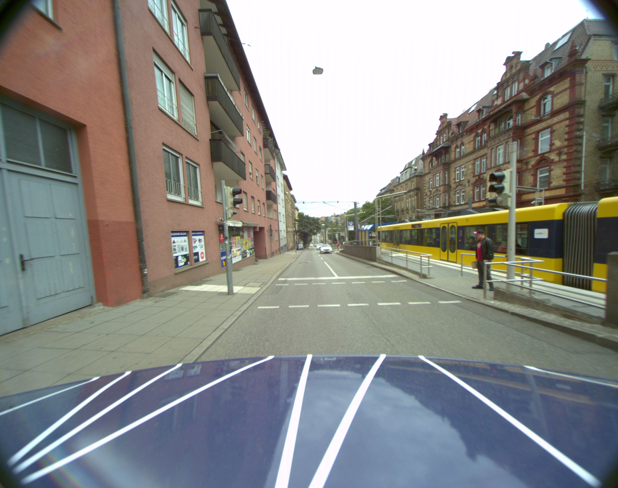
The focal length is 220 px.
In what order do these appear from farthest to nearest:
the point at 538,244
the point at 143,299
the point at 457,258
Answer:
the point at 457,258
the point at 538,244
the point at 143,299

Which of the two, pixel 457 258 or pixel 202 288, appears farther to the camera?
pixel 457 258

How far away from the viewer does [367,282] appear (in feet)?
29.2

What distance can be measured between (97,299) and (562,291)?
39.7ft

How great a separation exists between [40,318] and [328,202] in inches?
773

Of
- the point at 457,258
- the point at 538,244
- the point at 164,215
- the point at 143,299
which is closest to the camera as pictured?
the point at 143,299

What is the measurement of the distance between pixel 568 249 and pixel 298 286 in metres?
8.67

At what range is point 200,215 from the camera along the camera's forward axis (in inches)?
351

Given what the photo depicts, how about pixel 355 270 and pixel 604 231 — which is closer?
pixel 604 231

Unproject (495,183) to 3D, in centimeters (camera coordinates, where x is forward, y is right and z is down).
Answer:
(537, 457, -155)

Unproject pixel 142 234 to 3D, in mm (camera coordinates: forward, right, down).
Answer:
(5799, -4472, -330)

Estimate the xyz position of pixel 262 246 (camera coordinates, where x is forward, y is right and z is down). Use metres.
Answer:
(21.87, -4.83, -0.03)

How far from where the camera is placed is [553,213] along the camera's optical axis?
22.7 ft

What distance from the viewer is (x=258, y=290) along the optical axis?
789 centimetres

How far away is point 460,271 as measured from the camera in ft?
32.3

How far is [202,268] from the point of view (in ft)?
28.9

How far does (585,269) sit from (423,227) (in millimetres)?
8718

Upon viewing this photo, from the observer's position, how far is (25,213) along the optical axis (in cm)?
359

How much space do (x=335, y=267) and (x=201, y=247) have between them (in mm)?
8376

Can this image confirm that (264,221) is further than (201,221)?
Yes

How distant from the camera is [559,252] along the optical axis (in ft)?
22.3

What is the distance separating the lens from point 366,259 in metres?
17.4

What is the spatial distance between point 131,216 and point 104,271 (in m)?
1.44
